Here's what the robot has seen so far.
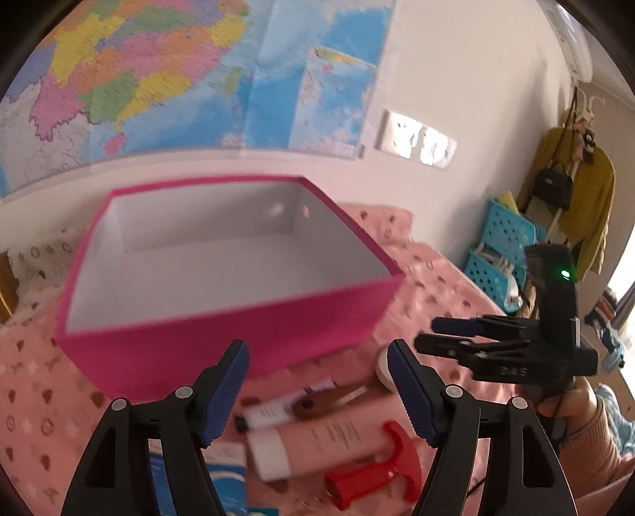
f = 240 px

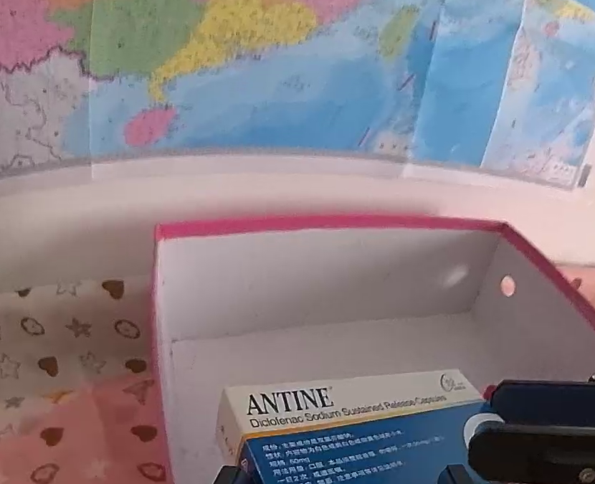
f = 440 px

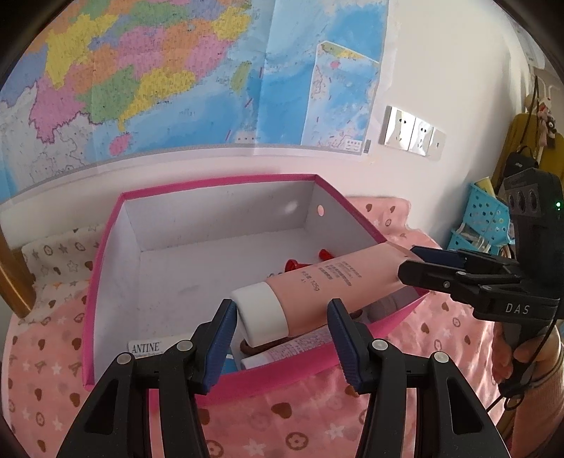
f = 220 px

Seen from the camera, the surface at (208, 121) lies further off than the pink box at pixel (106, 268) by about 9.1 cm.
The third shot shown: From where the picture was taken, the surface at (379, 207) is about 43.7 cm away.
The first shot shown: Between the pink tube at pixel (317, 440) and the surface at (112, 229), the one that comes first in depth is the pink tube at pixel (317, 440).
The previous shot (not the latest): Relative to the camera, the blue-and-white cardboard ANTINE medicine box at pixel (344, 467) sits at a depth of 11.2 cm.
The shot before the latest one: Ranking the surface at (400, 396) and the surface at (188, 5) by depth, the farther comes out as the surface at (188, 5).
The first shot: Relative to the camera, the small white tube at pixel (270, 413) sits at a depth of 17.4 cm.
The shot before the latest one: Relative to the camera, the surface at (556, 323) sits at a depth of 30.2 cm.
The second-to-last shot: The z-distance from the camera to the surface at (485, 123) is 35.1 cm.
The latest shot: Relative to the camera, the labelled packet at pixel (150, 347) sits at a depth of 16.6 cm.
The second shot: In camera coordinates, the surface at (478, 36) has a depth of 31.1 cm.
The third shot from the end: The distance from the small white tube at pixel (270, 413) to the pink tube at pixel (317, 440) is 4.5 cm.
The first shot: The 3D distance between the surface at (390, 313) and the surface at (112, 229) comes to 39.4 cm.
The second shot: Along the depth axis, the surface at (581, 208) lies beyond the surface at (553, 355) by 11.9 cm.
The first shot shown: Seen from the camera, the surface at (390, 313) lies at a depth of 32.2 cm.
